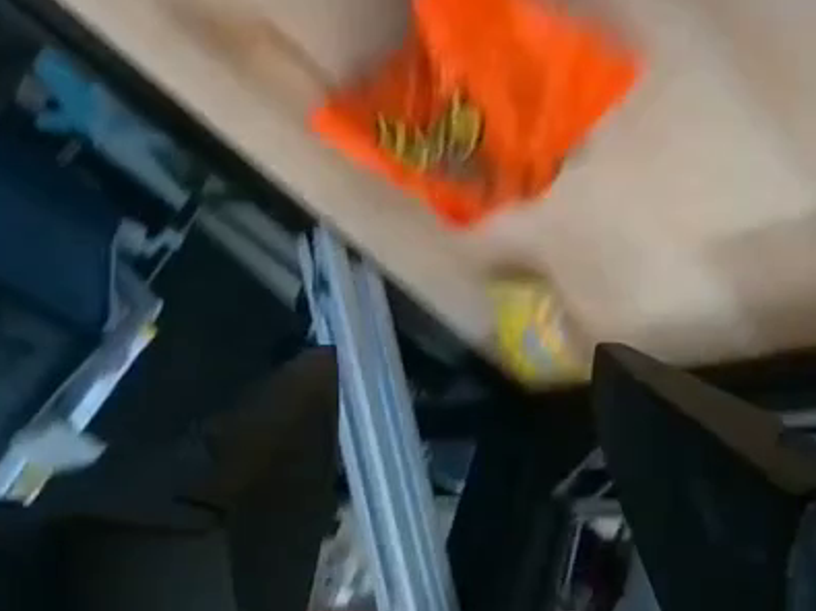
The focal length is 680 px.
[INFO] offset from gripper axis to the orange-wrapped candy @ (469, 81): 0.1 centimeters to the left / 4.2 centimeters up
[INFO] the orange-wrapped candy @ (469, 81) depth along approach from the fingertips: 3.6 centimeters
